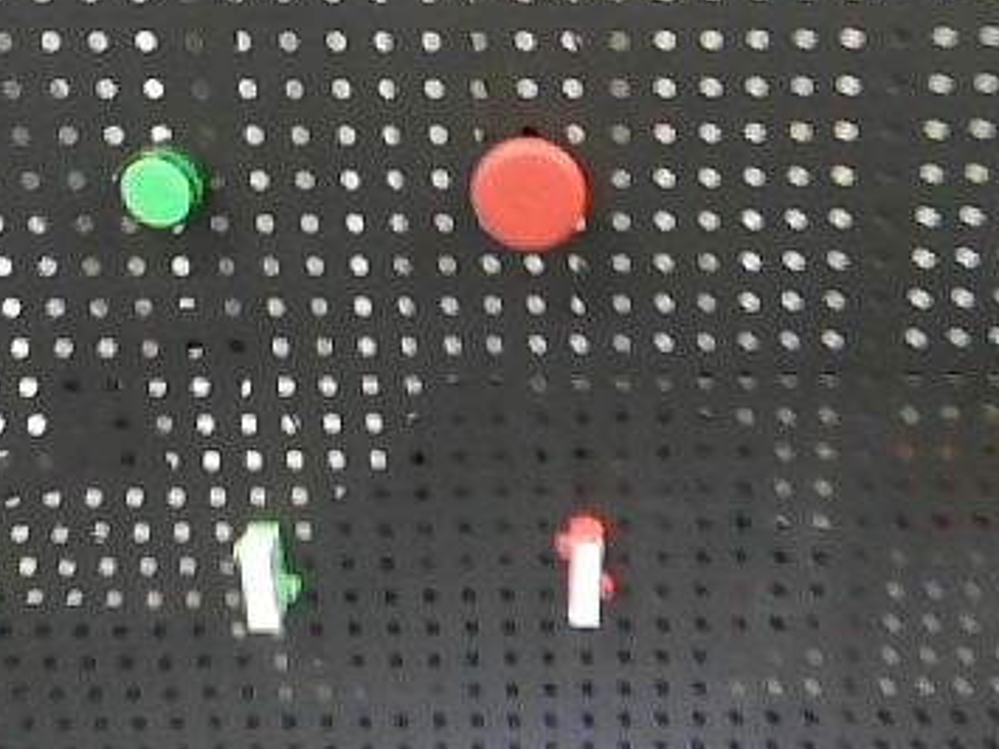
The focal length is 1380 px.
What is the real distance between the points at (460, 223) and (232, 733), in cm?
25.5
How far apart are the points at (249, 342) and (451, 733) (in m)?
0.194
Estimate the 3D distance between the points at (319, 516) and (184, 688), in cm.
10.9
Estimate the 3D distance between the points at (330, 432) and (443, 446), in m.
0.043
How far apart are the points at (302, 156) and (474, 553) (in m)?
0.171
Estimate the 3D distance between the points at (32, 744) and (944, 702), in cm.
39.9
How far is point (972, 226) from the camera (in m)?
0.503
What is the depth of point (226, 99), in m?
0.480
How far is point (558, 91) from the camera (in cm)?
48.0
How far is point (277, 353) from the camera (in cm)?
52.0
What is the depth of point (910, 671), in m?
0.587
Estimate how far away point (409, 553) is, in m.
0.560
